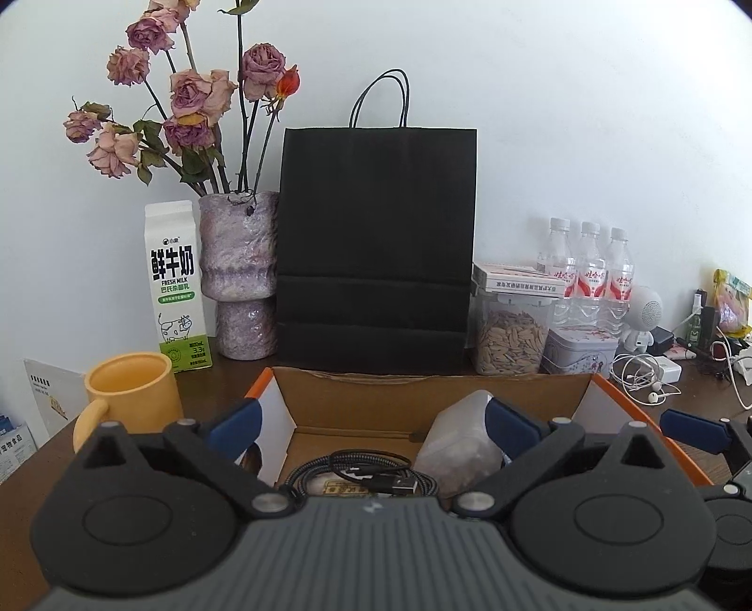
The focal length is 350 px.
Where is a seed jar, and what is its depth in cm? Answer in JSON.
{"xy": [510, 343], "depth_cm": 44.7}
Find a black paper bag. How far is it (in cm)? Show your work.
Position in the image: (376, 249)
Endpoints: (277, 245), (472, 252)
Apparent size = sqrt((472 - 277)^2 + (252 - 245)^2) = 195 px
Actual size ≈ 25.0 cm
Depth = focal length * actual size / apparent size = 350 * 25.0 / 195 = 44.9 cm
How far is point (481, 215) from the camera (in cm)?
52.1
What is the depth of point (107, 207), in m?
0.545
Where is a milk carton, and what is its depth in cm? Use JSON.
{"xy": [176, 287], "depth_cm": 40.8}
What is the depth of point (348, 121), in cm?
49.0
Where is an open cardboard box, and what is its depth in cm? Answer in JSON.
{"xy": [423, 400], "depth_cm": 31.3}
